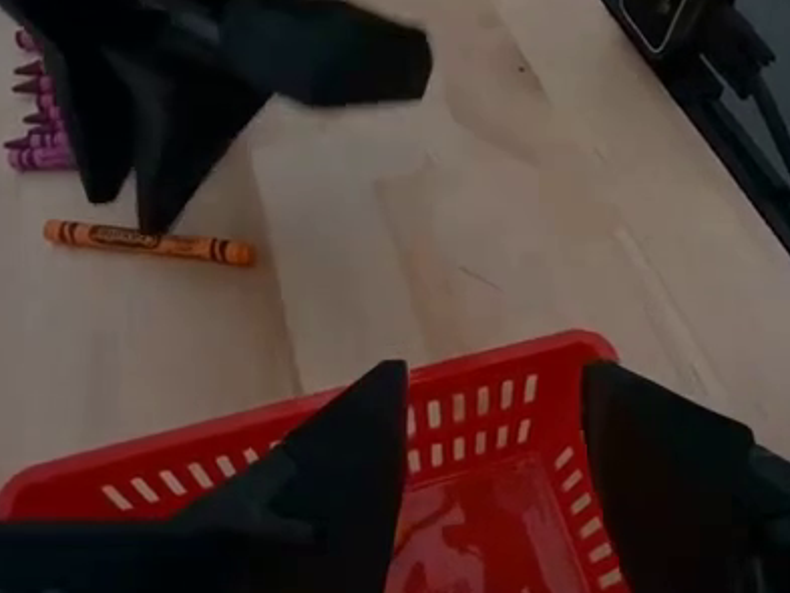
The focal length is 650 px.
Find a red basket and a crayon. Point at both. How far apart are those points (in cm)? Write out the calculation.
Red basket: pixel (503, 539), depth ~ 20.0 cm
Crayon: pixel (69, 234), depth ~ 25.6 cm
Gap across the image ~ 19.4 cm
Depth gap = 25.6 - 20.0 = 5.6 cm
Total distance = sqrt(gap across the image**2 + depth gap**2) = sqrt(19.4**2 + 5.6**2) = 20.2 cm
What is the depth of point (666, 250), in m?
0.26
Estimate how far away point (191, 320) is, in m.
0.24
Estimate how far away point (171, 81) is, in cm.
19.1
